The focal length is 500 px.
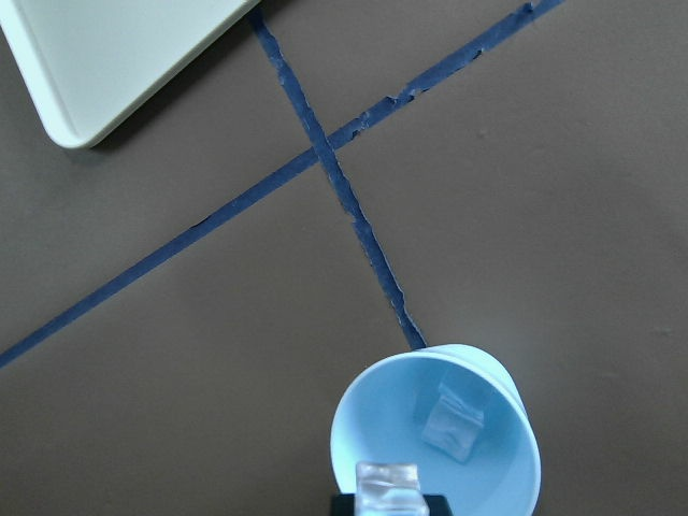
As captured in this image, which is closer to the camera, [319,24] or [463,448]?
[463,448]

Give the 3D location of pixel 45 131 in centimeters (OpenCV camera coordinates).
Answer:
(-22.4, -9.3, 37.0)

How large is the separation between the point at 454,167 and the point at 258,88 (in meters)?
0.130

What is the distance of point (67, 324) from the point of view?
1.194 ft

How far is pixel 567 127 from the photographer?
0.240 m

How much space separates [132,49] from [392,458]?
30.5 centimetres

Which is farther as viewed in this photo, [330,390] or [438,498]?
[330,390]

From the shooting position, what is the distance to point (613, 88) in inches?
9.16

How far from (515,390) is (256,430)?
156 millimetres

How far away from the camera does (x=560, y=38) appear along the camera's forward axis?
9.48 inches

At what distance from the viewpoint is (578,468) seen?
239 mm

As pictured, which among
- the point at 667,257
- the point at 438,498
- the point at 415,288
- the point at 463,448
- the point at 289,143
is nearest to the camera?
the point at 438,498

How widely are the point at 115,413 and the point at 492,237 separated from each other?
281 millimetres

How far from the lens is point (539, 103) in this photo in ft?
0.802

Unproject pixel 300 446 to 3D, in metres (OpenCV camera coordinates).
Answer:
(-0.027, 0.113, 0.294)

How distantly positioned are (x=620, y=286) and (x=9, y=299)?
0.420 meters

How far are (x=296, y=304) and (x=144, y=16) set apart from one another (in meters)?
0.220

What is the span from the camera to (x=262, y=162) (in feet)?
0.991

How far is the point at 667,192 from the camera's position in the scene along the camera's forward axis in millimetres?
225

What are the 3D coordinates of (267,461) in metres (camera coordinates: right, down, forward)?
(-0.048, 0.125, 0.303)

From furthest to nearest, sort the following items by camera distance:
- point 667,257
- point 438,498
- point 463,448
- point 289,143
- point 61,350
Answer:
point 61,350 → point 289,143 → point 463,448 → point 667,257 → point 438,498

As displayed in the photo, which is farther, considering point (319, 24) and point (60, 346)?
point (60, 346)

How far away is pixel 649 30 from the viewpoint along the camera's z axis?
0.745 feet
